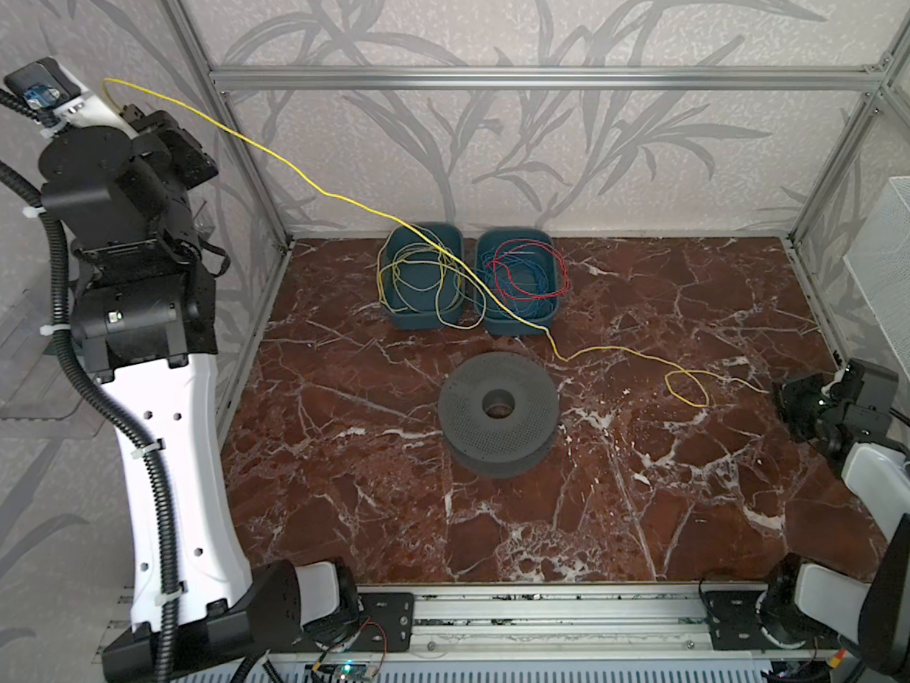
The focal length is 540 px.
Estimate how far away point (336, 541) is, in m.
0.827
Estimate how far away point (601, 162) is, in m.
1.140
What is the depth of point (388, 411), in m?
0.964
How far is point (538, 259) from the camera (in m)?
1.171
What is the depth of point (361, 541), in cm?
82.8
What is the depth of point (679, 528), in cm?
84.0
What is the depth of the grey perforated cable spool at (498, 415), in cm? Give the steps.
Real span ≈ 19.1 cm
Edges: (440, 415), (557, 415)
Apparent span = 557 - 440 = 117 px
Distance from the camera = focal length * real span / apparent span = 540 * 19.1 / 117 = 88.2 cm
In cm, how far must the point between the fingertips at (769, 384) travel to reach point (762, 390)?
2.2
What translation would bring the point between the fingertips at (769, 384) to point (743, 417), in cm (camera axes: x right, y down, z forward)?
-1.9, 6.9, 5.7
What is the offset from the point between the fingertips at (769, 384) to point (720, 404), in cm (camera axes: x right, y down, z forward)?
-5.6, 4.9, 7.0
